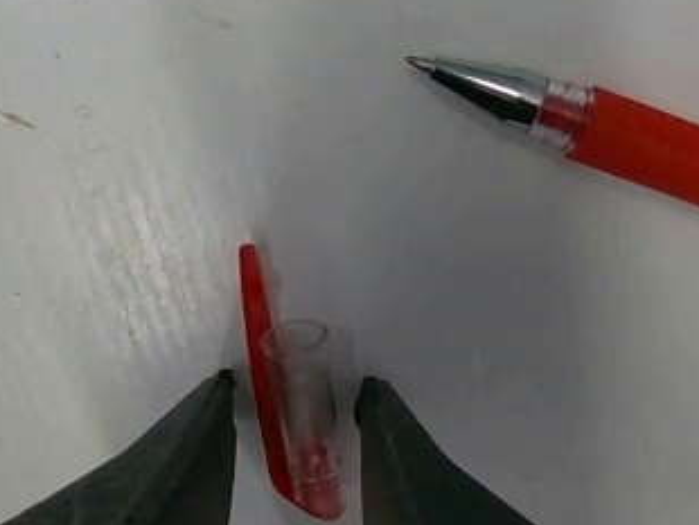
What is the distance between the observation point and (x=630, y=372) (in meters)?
0.143

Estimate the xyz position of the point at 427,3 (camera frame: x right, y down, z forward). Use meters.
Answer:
(0.010, -0.035, 0.121)

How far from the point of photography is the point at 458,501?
92mm

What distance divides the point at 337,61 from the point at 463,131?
2.1cm

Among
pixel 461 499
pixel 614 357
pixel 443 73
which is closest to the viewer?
pixel 461 499

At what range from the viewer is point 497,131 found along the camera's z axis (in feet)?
0.419

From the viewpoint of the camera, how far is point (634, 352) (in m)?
0.141

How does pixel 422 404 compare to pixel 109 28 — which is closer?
pixel 109 28

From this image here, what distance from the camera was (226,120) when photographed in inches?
5.11

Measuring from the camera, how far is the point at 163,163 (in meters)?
0.133

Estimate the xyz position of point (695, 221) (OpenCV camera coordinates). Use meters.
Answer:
(0.051, -0.006, 0.131)

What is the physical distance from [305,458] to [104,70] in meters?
0.072

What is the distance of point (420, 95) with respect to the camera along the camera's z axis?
0.414 feet

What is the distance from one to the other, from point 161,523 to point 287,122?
5.9 centimetres

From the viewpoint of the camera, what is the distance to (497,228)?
134 millimetres

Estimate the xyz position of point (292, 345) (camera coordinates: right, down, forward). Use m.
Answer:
(-0.009, 0.014, 0.144)

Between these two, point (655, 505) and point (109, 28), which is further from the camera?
point (655, 505)

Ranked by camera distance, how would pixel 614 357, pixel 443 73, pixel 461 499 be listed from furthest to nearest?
pixel 614 357 > pixel 443 73 > pixel 461 499

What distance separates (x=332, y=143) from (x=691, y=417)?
7.4cm

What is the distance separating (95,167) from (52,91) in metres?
0.013

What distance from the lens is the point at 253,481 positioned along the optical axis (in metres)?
0.157

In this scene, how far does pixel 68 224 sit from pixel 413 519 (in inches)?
3.08
